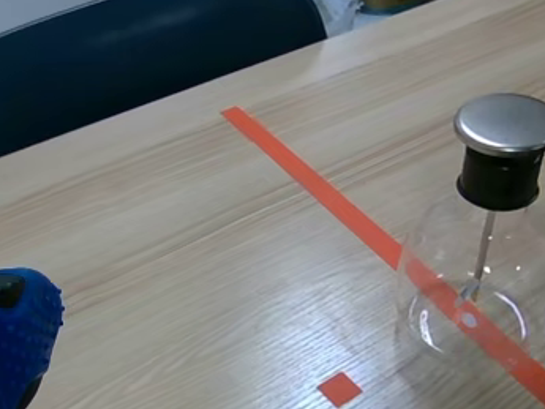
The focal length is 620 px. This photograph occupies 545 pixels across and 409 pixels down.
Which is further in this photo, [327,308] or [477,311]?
[327,308]

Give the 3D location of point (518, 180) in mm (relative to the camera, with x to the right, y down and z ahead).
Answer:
(119, -11, 304)

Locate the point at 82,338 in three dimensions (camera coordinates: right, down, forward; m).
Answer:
(-0.129, 0.091, 0.411)

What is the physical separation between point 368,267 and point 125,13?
15.49 inches

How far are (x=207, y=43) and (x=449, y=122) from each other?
274 mm

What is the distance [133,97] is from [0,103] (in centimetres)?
13.1

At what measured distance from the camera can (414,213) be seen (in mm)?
487

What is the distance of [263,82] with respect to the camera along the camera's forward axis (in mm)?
660

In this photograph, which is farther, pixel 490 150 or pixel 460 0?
pixel 460 0

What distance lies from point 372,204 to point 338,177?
0.144 feet

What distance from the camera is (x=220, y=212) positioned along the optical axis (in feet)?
1.65

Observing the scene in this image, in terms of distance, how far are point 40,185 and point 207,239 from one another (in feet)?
0.58

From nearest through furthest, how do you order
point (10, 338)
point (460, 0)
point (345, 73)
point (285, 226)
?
point (10, 338) < point (285, 226) < point (345, 73) < point (460, 0)

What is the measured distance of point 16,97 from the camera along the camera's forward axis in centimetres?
61.3

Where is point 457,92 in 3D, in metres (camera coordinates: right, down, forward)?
(0.180, -0.108, 0.621)

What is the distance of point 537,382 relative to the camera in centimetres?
36.3

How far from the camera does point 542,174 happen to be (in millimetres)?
515

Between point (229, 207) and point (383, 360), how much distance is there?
0.618ft

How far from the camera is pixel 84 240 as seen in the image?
0.49 metres

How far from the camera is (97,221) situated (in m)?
0.51

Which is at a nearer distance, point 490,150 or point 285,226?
point 490,150

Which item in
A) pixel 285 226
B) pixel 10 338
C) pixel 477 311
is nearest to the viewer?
pixel 10 338

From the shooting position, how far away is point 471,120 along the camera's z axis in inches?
12.04
